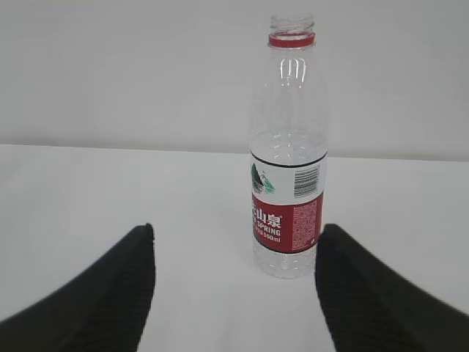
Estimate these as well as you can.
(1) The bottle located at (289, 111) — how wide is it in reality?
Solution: My estimate is 5.9 cm.
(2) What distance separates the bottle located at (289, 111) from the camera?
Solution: Estimated at 26.0 cm.
